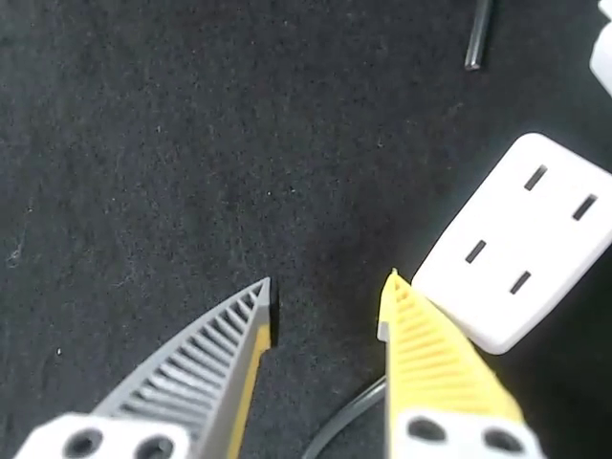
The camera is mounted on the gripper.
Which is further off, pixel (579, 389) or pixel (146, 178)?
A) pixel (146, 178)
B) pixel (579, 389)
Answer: A
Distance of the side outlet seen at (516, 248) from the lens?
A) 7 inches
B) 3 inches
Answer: B
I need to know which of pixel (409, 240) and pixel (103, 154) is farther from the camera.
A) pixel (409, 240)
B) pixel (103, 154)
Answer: B
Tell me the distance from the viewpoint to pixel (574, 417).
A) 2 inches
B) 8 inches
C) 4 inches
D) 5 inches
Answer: C
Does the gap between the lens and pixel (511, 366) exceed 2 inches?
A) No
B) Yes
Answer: B
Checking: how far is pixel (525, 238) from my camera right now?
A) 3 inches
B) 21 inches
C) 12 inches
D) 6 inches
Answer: A
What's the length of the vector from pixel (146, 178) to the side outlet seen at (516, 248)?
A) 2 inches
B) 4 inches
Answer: B
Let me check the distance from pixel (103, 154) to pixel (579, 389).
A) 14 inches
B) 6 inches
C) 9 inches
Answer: B
